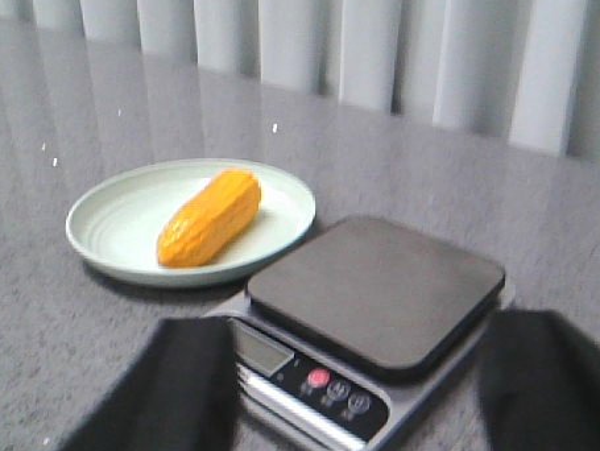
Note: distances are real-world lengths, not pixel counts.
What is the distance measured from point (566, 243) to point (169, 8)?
0.737m

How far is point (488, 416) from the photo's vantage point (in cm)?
9.9

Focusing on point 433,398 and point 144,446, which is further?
point 433,398

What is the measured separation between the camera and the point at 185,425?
8.4cm

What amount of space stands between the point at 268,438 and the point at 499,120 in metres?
0.567

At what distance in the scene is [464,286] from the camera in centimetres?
42.9

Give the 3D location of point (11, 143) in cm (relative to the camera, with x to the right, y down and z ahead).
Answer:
(-32.2, -9.3, 75.1)

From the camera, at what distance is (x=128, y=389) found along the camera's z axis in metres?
0.093

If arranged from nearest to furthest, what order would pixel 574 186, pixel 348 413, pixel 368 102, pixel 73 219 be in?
pixel 348 413
pixel 73 219
pixel 574 186
pixel 368 102

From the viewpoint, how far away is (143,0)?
1024 millimetres

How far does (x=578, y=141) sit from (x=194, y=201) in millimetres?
477

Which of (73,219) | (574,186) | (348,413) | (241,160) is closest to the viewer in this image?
(348,413)

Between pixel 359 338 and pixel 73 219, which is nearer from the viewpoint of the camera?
pixel 359 338

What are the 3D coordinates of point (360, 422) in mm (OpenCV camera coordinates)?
(32, 103, 348)

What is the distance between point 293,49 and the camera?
2.984 feet

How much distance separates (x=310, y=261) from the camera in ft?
1.523

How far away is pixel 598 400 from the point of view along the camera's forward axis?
0.271 feet

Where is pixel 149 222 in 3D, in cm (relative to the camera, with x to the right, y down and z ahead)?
(-13.1, -0.3, 58.0)

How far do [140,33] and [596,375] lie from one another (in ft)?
3.676

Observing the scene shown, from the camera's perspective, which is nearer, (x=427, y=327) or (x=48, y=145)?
(x=427, y=327)

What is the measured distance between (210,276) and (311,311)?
97 millimetres

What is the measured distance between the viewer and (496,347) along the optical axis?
0.099 metres

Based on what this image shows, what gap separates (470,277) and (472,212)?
0.173 m
